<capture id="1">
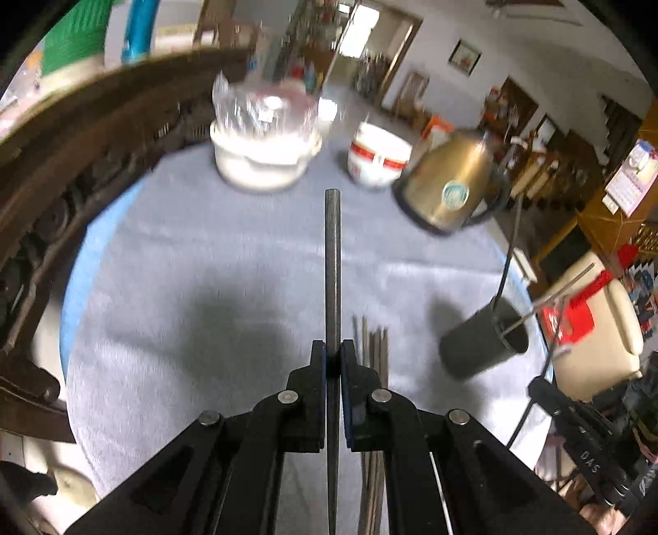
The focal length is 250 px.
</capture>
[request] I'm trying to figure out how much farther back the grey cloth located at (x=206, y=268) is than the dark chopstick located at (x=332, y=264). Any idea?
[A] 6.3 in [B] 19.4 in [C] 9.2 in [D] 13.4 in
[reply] [A] 6.3 in
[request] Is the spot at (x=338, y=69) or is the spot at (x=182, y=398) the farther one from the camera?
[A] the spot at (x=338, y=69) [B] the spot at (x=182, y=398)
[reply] [A] the spot at (x=338, y=69)
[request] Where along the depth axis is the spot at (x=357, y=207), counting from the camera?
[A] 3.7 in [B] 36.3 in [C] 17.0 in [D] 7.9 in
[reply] [C] 17.0 in
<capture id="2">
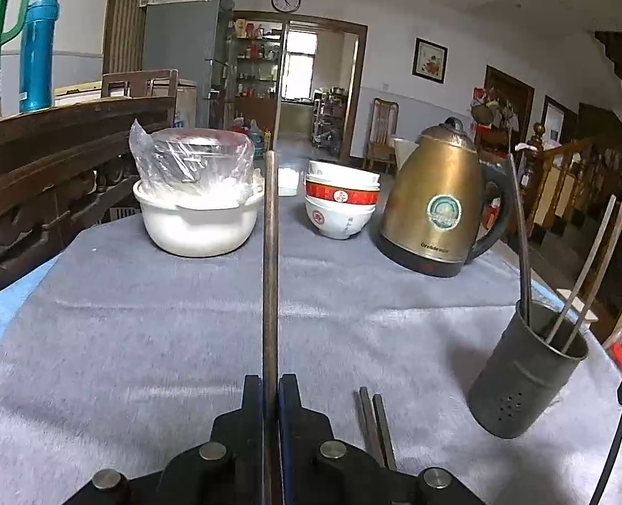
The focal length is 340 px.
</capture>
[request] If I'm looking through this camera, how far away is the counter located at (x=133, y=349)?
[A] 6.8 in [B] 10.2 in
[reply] [B] 10.2 in
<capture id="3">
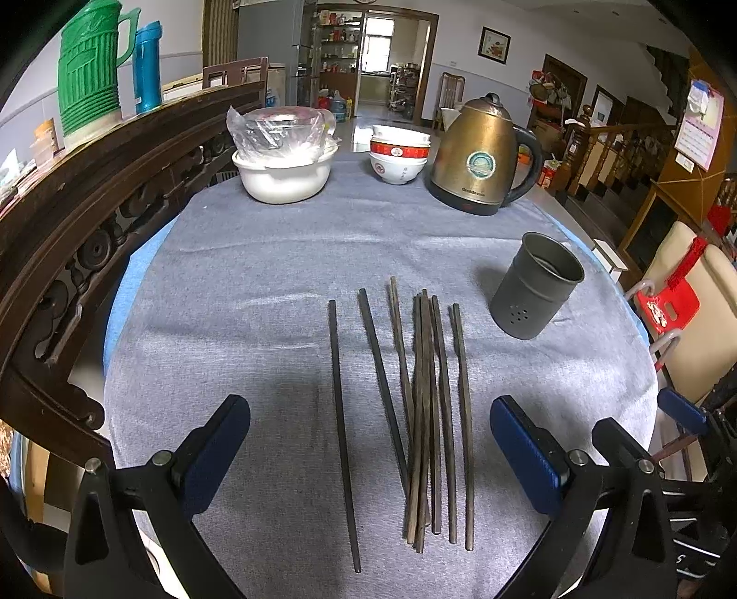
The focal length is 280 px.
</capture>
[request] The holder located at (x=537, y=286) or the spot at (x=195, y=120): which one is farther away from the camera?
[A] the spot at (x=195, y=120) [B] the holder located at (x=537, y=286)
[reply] [A] the spot at (x=195, y=120)
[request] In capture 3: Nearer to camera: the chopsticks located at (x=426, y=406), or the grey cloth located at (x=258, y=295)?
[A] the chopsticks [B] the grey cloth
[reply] [A] the chopsticks
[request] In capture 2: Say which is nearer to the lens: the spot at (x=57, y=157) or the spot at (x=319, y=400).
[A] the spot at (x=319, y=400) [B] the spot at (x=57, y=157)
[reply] [A] the spot at (x=319, y=400)
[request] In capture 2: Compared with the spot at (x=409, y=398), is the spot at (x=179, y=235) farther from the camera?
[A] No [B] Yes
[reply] [B] Yes
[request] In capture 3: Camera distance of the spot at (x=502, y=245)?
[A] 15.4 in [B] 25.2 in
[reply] [A] 15.4 in
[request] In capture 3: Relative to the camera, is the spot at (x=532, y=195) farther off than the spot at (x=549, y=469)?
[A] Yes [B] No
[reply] [A] Yes
